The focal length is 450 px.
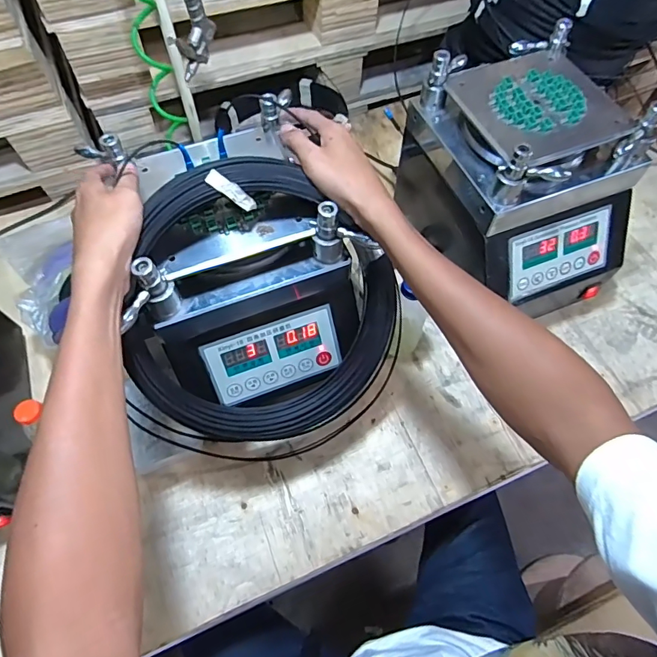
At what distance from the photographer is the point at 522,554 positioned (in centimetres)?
112.8

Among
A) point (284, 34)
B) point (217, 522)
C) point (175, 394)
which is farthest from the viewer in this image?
point (284, 34)

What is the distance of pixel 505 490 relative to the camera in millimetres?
1182

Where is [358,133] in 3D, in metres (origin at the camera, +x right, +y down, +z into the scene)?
(0.061, -0.400, 0.925)

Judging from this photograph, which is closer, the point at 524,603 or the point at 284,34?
the point at 524,603

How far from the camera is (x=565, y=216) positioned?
1.849 feet

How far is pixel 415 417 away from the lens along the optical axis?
25.08 inches

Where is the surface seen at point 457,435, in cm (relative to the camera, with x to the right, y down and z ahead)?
(18.0, 15.0, 62.4)

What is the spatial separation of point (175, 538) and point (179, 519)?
23 millimetres

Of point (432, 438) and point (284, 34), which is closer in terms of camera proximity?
point (432, 438)

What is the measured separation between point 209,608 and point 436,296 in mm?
451

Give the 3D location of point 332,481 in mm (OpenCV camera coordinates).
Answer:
(5, 205, 597)

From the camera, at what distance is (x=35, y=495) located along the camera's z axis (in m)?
0.277

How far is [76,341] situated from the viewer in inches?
12.73

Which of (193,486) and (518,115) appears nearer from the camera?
(518,115)

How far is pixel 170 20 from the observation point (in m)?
0.703

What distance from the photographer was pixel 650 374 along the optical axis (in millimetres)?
667

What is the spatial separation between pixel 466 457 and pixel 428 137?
434 mm

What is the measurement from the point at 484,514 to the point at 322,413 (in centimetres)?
37.0

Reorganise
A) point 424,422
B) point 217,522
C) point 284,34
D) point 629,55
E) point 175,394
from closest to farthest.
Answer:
point 175,394 < point 217,522 < point 424,422 < point 629,55 < point 284,34

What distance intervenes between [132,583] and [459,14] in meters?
1.134

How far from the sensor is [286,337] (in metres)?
0.518

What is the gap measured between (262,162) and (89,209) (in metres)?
0.158
